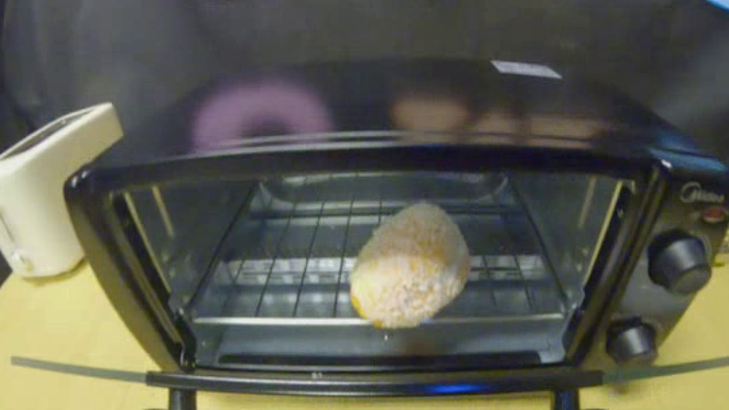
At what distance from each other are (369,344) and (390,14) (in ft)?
1.745

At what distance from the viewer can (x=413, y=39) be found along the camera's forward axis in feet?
1.994

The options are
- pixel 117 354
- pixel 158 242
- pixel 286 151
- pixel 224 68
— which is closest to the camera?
pixel 286 151

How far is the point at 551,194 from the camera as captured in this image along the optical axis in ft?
0.944

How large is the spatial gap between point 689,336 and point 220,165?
0.395m

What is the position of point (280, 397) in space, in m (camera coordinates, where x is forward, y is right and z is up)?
(0.281, -0.063, -0.151)

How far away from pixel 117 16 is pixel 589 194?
0.761m

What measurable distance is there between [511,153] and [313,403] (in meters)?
0.227

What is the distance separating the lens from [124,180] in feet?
0.602

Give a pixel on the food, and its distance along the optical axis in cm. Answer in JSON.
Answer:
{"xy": [410, 265], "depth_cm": 21.6}

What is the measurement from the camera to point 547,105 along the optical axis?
229 millimetres

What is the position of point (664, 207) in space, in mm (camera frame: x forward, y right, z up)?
(173, 138, 6)

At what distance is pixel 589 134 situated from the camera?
0.624ft

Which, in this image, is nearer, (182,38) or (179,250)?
(179,250)

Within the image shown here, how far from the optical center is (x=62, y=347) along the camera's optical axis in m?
0.332

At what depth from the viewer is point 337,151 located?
0.573 ft

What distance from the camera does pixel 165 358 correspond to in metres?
0.244

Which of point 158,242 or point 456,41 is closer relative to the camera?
point 158,242
